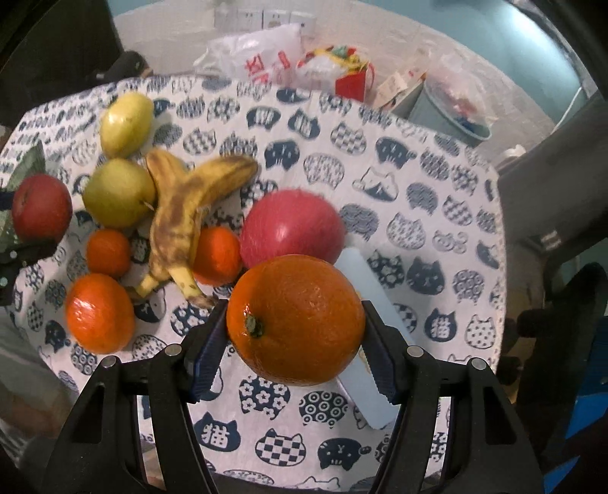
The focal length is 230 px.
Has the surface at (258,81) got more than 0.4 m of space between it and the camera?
yep
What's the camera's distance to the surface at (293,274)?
0.09 m
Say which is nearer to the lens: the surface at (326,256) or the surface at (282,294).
the surface at (282,294)
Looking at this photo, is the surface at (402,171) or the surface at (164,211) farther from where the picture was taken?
the surface at (402,171)
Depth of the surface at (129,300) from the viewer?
0.15 m
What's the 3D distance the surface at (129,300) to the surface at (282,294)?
0.15 m
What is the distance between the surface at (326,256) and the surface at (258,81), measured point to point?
0.62 m
